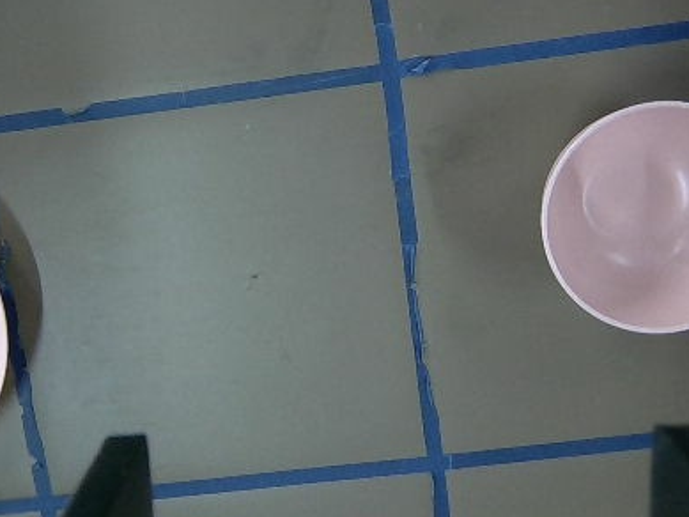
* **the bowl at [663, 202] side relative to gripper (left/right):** Right.
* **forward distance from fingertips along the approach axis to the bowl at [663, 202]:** 29.8 centimeters.
